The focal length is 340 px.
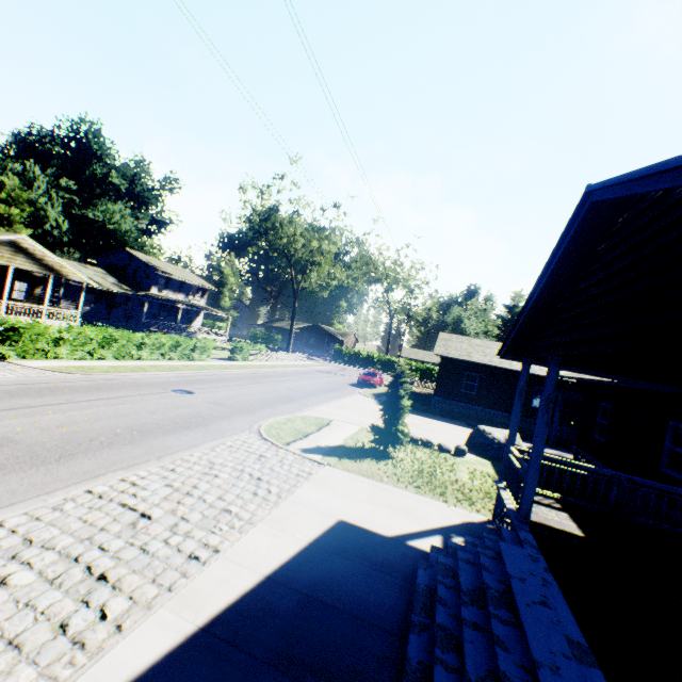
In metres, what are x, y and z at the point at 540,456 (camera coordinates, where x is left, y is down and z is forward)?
(-4.01, 2.32, 6.84)

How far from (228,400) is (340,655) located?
537 inches

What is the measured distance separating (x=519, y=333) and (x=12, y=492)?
11022 millimetres

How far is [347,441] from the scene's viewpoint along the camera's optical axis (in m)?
13.6

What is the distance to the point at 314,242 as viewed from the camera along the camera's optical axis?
151ft

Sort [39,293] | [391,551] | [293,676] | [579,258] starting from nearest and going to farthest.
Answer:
[293,676] < [579,258] < [391,551] < [39,293]

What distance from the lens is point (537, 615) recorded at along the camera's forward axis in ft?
13.8

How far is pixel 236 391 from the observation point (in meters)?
19.1

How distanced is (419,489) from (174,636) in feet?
25.2

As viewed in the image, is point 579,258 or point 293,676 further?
point 579,258

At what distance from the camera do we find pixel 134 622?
4230 millimetres

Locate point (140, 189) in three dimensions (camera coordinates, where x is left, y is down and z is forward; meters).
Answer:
(33.10, -25.02, 56.19)

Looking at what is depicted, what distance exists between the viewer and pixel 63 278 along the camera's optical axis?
2867cm

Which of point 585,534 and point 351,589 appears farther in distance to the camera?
point 585,534

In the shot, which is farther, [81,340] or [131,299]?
[131,299]

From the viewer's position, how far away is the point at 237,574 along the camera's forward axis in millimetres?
5383

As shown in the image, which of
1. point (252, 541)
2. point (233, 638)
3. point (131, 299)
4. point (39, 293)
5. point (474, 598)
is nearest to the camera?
point (233, 638)

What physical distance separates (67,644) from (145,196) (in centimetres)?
6667

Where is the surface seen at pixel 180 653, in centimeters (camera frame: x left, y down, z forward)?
(187, 364, 397)

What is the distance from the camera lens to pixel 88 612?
13.9ft

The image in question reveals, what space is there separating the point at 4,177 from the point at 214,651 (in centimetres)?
6286

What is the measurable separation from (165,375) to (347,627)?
717 inches

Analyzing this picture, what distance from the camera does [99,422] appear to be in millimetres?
10484
